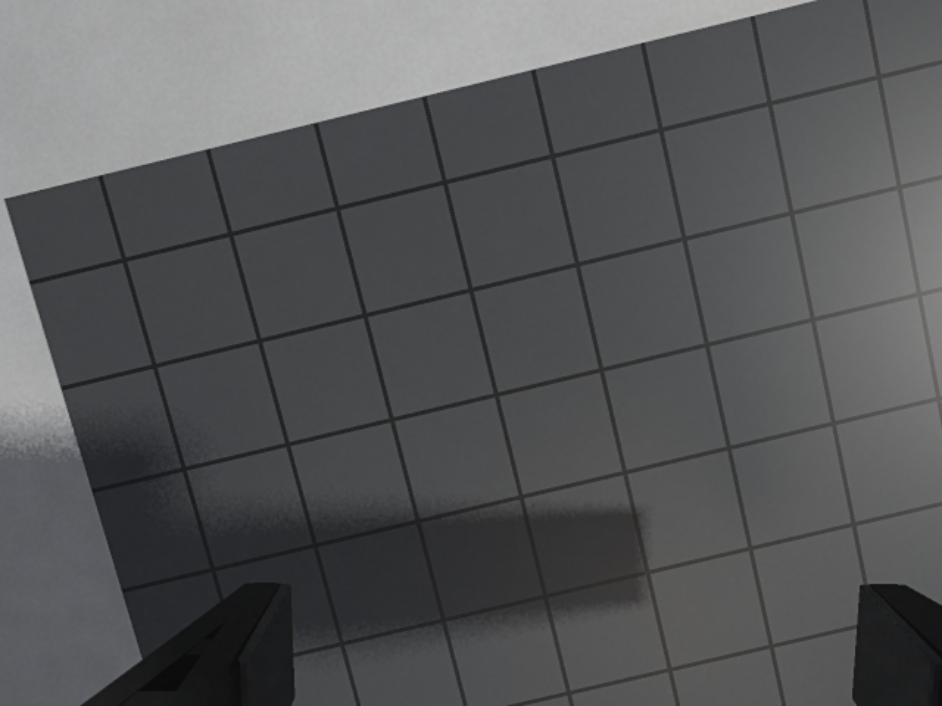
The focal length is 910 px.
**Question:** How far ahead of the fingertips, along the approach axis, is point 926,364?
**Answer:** 3.4 cm.

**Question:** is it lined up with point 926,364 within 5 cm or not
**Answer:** Nope.

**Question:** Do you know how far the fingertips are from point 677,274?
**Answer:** 5.8 cm.

